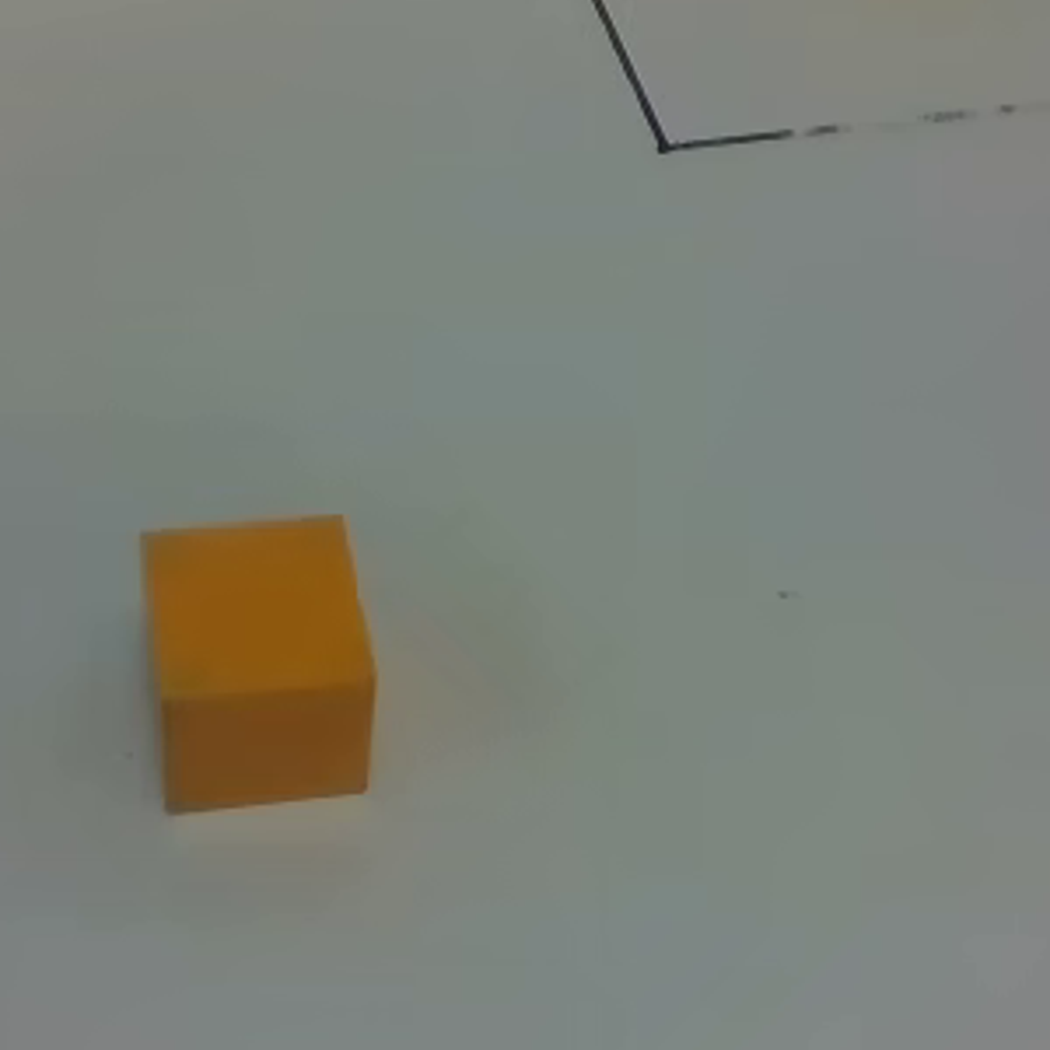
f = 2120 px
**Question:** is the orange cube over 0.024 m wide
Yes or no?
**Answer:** Yes.

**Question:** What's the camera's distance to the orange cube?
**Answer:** About 0.384 m.

